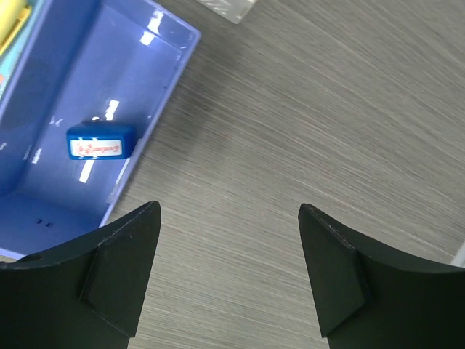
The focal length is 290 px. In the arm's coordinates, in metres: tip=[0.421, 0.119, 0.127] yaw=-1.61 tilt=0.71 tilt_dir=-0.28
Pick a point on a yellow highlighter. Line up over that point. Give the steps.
Yellow highlighter: pixel (15, 11)
Where the gripper would land: (205, 171)
Gap right in the image ≈ -0.123 m
Gap up in the image ≈ 0.112 m
Image right, in the arm's axes = (cos(yaw), sin(yaw)) = (cos(-1.61), sin(-1.61)) = (-0.039, -0.999)
Image up, in the arm's axes = (-sin(yaw), cos(yaw)) = (0.999, -0.039)
Move = gap right * image right + gap up * image up = -0.123 * (-0.039, -0.999) + 0.112 * (0.999, -0.039) = (0.117, 0.119) m
Goal = tip + move = (0.421, 0.119) + (0.117, 0.119) = (0.538, 0.238) m
Length of the move = sqrt(0.117^2 + 0.119^2) = 0.167 m
Lined up before moving (within 0.02 m)? 0.167 >= 0.02, so no
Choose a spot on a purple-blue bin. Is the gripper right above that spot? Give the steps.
Purple-blue bin: pixel (107, 59)
Where the gripper would land: (205, 171)
Gap right in the image ≈ -0.076 m
Gap up in the image ≈ 0.090 m
Image right, in the arm's axes = (cos(yaw), sin(yaw)) = (cos(-1.61), sin(-1.61)) = (-0.039, -0.999)
Image up, in the arm's axes = (-sin(yaw), cos(yaw)) = (0.999, -0.039)
Move = gap right * image right + gap up * image up = -0.076 * (-0.039, -0.999) + 0.090 * (0.999, -0.039) = (0.093, 0.072) m
Goal = tip + move = (0.421, 0.119) + (0.093, 0.072) = (0.514, 0.191) m
Length of the move = sqrt(0.093^2 + 0.072^2) = 0.118 m
Lined up (within 0.02 m)? 0.118 >= 0.02, so no
